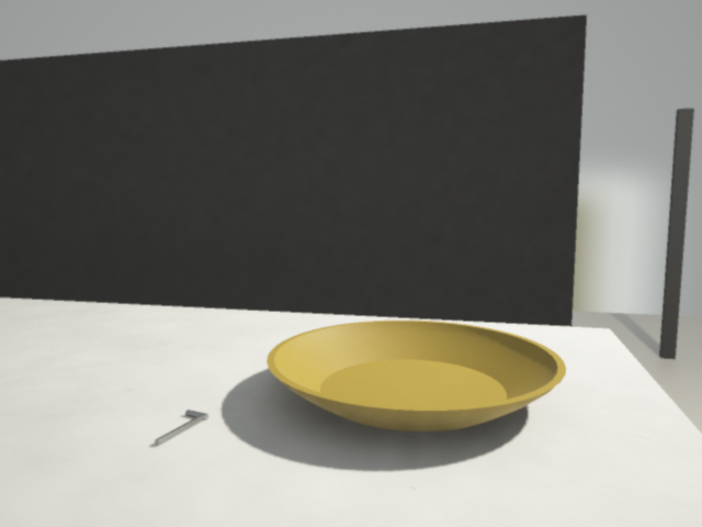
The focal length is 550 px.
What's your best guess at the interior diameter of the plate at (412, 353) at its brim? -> 7 inches.
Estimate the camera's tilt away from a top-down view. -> 83°.
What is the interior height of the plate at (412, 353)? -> 1 inch.
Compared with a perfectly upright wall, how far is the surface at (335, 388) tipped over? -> 90°.
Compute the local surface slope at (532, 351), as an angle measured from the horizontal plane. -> 46°.
